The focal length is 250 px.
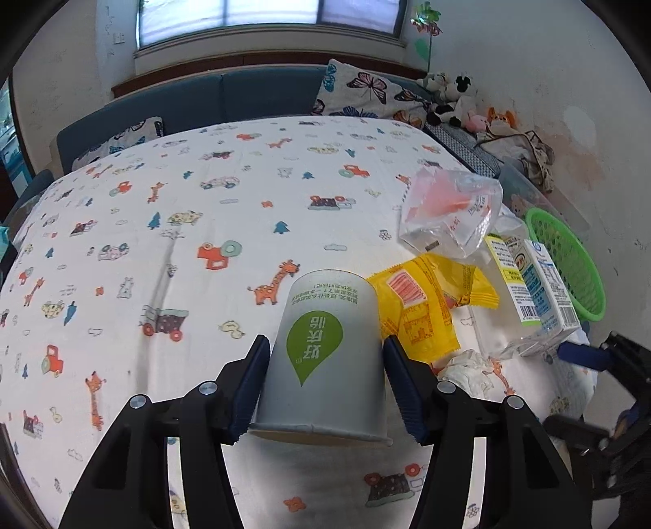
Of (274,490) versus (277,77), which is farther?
(277,77)

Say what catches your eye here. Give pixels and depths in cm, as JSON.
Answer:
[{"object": "grey paper cup", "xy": [324, 358], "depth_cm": 9.1}, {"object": "yellow snack wrapper", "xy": [423, 309], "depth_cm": 18.0}, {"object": "cartoon-print tablecloth", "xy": [163, 244], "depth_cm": 22.8}]

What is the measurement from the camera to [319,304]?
0.112 m

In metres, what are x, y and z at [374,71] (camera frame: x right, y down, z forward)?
(0.304, -1.262, 1.136)

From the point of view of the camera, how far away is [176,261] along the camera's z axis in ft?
0.710

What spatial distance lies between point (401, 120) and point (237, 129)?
98.6 cm

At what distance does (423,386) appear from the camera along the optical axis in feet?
0.255

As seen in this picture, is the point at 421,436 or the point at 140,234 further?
the point at 140,234

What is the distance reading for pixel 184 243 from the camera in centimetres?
23.0

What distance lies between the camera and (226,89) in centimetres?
86.6

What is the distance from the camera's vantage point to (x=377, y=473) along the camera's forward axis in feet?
0.426

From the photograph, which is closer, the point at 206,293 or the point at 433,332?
the point at 433,332

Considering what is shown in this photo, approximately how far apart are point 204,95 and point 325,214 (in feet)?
3.699

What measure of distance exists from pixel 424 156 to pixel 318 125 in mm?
221

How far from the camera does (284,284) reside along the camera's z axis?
8.40 inches

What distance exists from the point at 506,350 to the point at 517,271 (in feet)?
0.243

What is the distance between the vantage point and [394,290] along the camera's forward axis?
189 millimetres

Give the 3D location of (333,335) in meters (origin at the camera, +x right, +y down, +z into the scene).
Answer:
(0.004, 0.023, 0.099)
